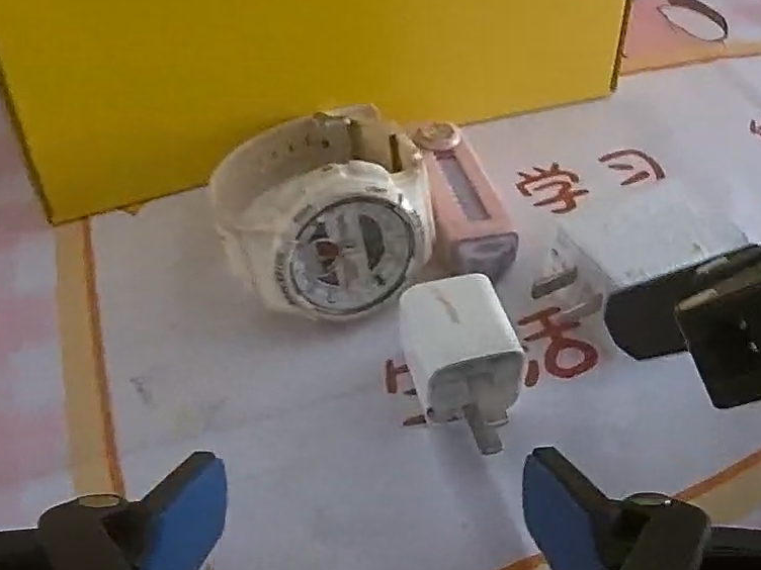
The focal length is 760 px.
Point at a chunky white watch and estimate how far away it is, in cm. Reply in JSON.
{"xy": [323, 212], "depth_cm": 19.9}
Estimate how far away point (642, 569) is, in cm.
7.9
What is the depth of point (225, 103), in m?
0.250
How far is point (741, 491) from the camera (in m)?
0.180
